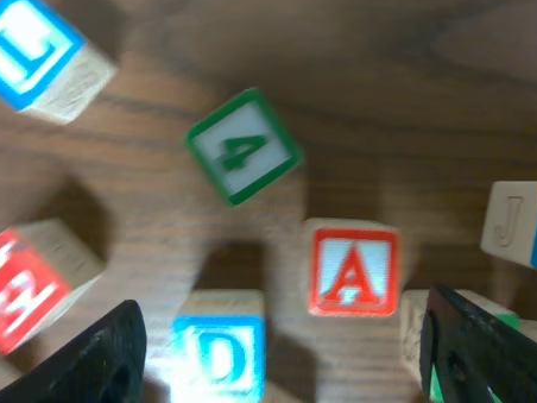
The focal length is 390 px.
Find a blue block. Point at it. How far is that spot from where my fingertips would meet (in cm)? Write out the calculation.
Where the fingertips would meet: at (273, 329), depth ≈ 9.5 cm
Blue block: at (226, 337), depth ≈ 12.9 cm
Ahead = object depth - fingertip depth = 12.9 - 9.5 = 3.4 cm
Right of the fingertips ≈ -1.6 cm
Down from the fingertips ≈ 1.5 cm
Total distance = √(ahead² + right² + down²) = √(3.4² + (-1.6)² + 1.5²) = 4.0 cm
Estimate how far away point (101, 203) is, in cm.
15.8
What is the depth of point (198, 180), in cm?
15.9
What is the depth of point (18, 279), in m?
0.127
